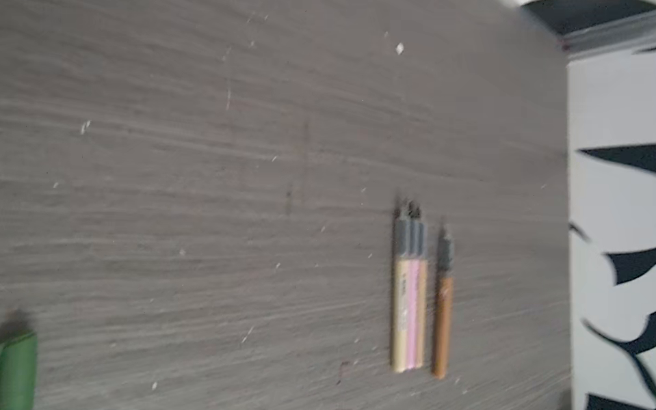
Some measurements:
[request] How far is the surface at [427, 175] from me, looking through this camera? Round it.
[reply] 41 centimetres
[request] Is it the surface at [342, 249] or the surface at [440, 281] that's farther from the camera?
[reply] The surface at [440, 281]
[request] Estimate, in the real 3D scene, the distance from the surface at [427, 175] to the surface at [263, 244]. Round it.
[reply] 19 centimetres
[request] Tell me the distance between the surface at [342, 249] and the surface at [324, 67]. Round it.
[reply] 12 centimetres
